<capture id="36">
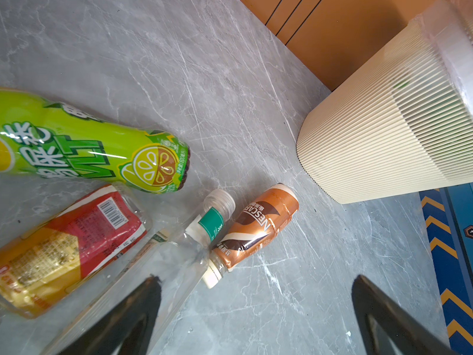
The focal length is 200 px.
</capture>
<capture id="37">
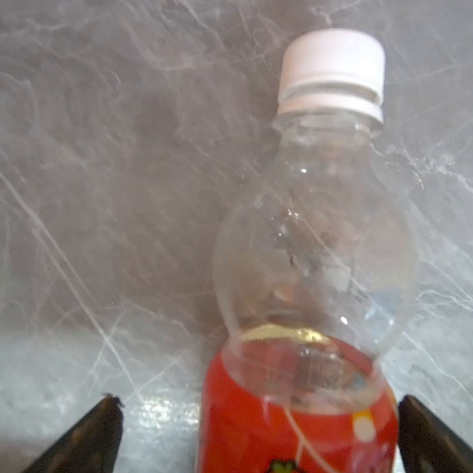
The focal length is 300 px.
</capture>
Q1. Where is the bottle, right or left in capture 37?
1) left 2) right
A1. 2

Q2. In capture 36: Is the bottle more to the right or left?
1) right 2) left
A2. 2

